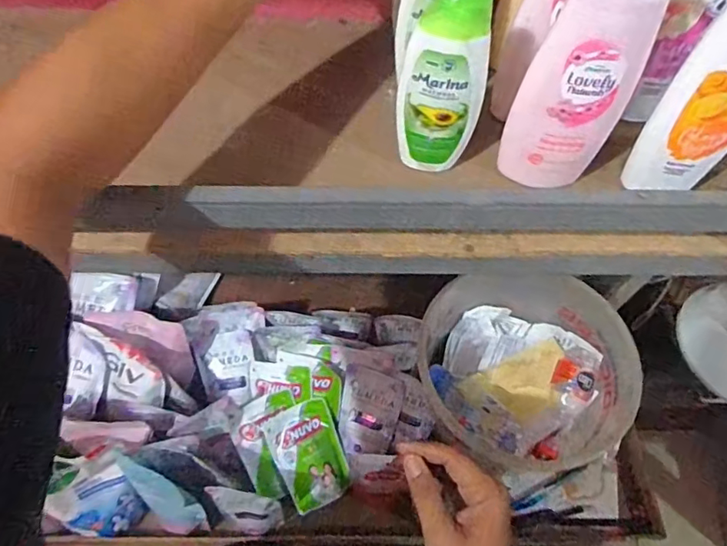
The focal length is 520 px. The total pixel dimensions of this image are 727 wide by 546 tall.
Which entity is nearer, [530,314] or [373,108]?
[373,108]

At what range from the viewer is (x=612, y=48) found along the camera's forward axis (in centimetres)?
35.5

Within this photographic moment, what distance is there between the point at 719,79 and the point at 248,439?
25.26 inches

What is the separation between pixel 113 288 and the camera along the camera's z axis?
754 mm

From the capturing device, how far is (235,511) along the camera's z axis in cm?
64.0

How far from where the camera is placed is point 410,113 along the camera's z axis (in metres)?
0.432

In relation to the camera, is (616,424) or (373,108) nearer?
(373,108)

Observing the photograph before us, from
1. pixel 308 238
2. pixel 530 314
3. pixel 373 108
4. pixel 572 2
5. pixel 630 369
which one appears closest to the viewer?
pixel 572 2

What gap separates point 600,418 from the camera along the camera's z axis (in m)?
0.669

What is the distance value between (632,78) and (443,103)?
0.137m

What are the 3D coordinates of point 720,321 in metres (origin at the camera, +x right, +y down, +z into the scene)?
(0.698, 0.094, 1.023)

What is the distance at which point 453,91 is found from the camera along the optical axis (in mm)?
405

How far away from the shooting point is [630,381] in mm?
636

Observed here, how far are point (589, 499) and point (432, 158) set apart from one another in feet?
1.886

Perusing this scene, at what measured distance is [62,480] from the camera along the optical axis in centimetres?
63.4

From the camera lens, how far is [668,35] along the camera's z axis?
17.41 inches

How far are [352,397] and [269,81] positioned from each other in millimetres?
428

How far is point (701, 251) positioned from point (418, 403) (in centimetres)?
38.9

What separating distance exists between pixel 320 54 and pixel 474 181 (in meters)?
0.234

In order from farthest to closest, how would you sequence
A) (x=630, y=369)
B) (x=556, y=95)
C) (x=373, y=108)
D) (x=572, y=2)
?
(x=630, y=369) > (x=373, y=108) > (x=556, y=95) > (x=572, y=2)

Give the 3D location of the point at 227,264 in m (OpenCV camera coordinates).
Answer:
(-0.123, -0.007, 0.475)

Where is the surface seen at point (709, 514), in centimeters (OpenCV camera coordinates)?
(97.6, 68.0, 147.6)

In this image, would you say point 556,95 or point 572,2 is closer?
point 572,2
